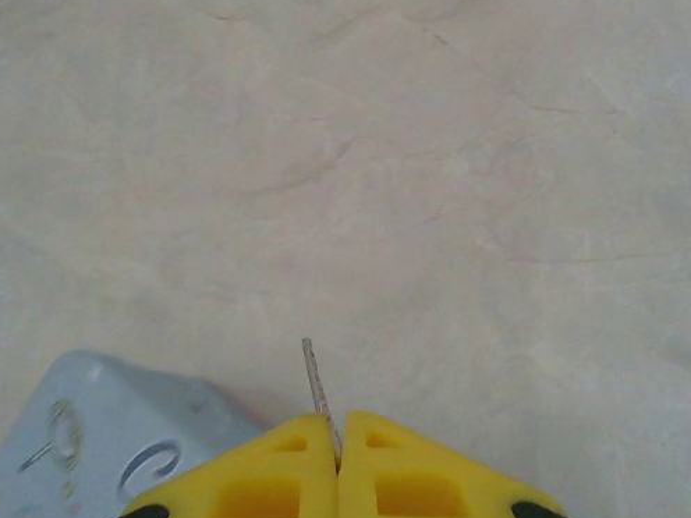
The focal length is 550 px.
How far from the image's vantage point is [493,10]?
0.259m

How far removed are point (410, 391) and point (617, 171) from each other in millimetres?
120

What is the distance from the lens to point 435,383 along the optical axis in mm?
216

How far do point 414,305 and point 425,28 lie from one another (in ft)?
0.461

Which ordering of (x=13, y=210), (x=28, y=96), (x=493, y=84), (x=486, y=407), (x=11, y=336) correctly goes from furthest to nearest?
(x=28, y=96) > (x=13, y=210) > (x=11, y=336) > (x=493, y=84) > (x=486, y=407)

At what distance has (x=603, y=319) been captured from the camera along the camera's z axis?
20.4 centimetres

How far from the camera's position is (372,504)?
6.5 centimetres

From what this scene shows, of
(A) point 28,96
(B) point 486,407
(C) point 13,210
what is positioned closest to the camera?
(B) point 486,407

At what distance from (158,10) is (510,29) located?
0.222 m

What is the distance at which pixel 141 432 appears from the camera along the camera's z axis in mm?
163

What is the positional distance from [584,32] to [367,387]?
18.2 centimetres

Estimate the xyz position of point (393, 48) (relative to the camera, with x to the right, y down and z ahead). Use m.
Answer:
(0.024, -0.106, 0.272)

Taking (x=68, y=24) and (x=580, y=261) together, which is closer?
(x=580, y=261)

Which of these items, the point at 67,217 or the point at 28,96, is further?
the point at 28,96

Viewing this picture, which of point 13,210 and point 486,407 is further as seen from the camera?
point 13,210

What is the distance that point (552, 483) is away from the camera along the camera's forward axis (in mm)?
194

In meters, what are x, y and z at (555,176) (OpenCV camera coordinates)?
(0.086, -0.034, 0.226)

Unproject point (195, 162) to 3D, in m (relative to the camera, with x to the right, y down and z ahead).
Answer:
(-0.081, -0.052, 0.291)

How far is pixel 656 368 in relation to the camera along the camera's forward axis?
0.194 metres

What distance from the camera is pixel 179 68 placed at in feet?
1.041

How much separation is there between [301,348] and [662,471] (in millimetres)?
138

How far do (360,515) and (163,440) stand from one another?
113 millimetres

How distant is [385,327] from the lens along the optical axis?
230mm
